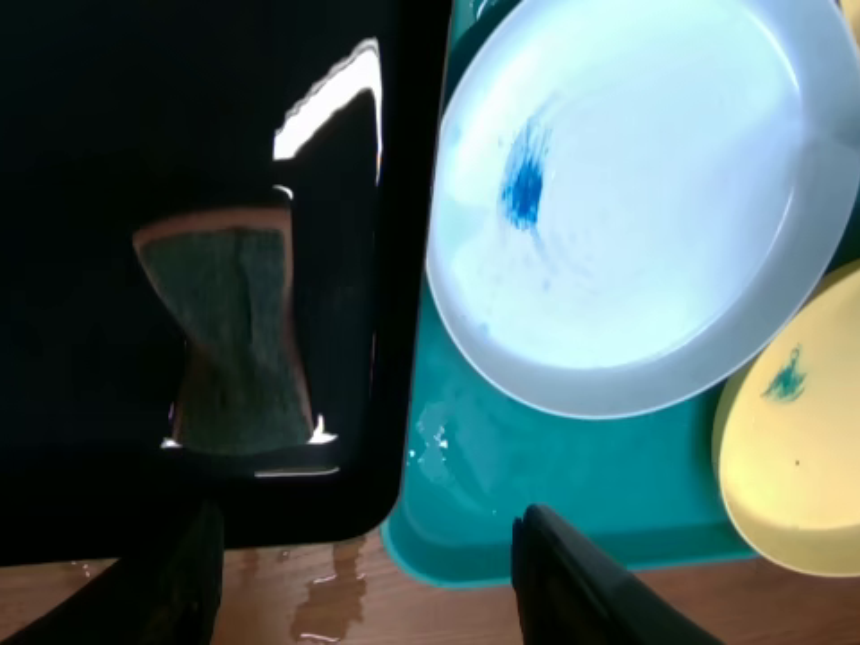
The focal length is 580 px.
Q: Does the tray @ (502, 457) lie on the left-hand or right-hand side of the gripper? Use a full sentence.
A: Relative to my fingers, the tray @ (502, 457) is on my right.
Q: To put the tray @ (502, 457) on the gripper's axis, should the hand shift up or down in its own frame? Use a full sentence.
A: For pointing at the tray @ (502, 457), the required vertical shift in the gripper frame is down.
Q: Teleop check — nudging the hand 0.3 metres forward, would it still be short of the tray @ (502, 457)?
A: No
